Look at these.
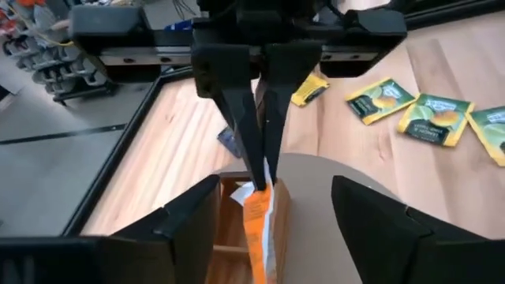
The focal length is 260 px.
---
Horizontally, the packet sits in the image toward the right.
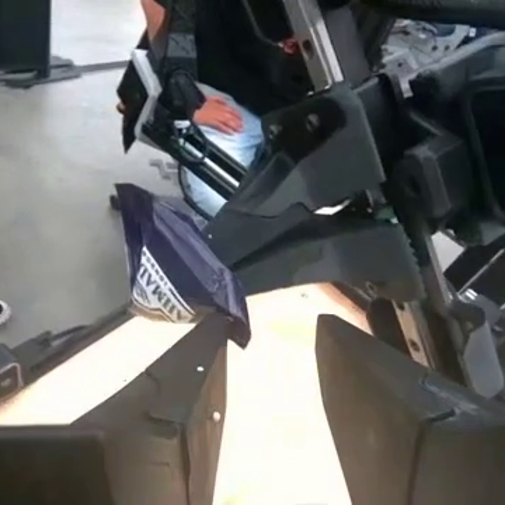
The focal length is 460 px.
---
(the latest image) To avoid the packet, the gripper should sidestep right.
